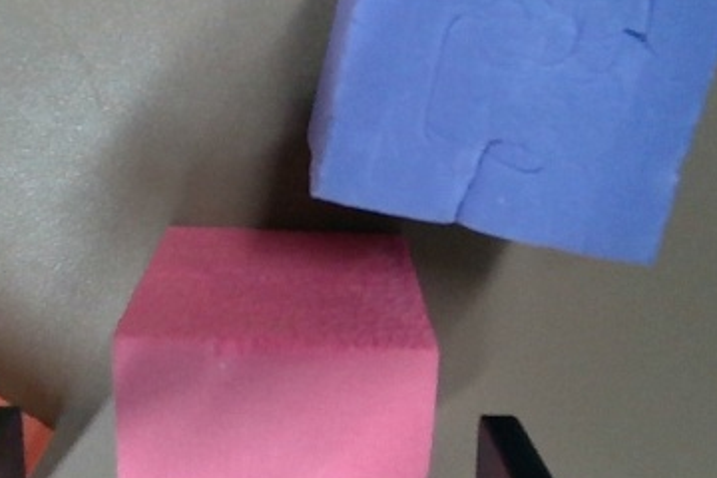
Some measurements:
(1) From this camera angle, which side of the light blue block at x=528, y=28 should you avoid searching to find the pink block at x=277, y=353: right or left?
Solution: Right.
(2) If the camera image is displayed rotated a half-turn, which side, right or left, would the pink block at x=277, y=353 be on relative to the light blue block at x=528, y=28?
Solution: Right.
